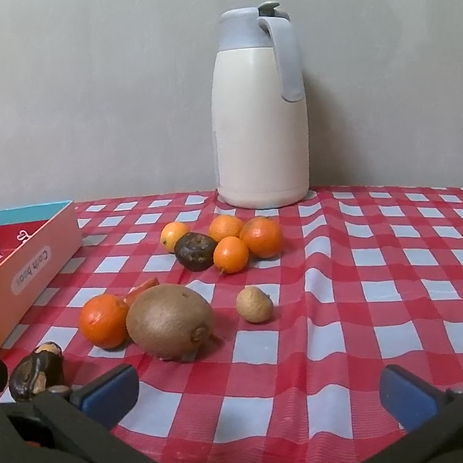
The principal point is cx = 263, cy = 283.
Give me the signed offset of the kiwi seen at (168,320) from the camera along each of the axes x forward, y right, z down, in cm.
(22.5, -5.5, 2.5)
